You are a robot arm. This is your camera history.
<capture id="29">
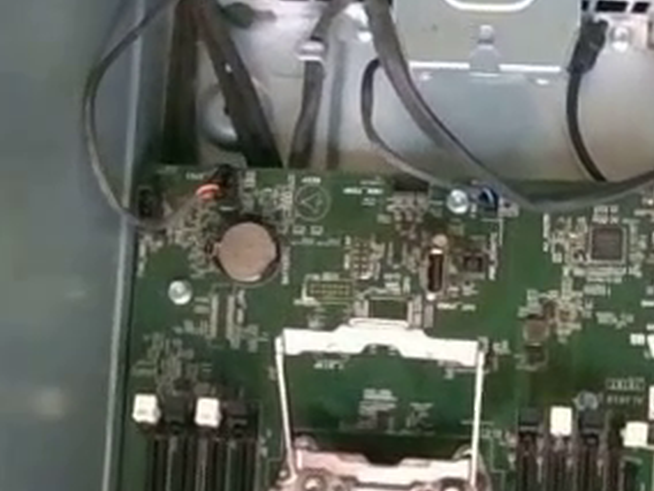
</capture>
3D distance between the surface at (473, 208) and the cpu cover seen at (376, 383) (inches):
2.7
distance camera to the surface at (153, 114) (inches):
13.6
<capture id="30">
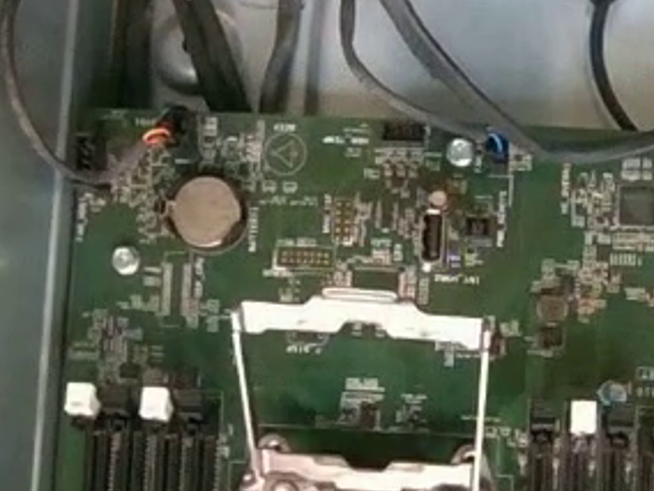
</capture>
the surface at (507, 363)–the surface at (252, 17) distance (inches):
5.3
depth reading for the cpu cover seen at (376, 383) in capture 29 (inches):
12.2
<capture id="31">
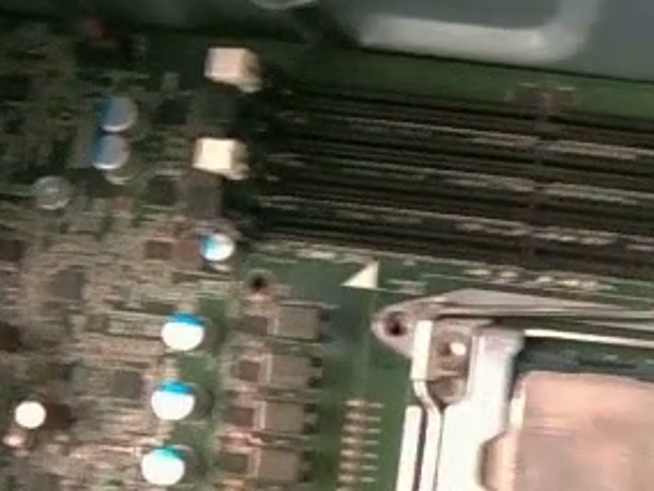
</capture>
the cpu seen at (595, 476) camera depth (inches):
7.2
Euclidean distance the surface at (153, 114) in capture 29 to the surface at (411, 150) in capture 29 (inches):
3.7
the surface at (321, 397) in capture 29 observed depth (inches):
12.3
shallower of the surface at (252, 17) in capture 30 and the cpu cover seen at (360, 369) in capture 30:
cpu cover seen at (360, 369) in capture 30
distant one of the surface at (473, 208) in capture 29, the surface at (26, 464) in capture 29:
surface at (473, 208) in capture 29
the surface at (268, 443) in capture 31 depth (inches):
7.8
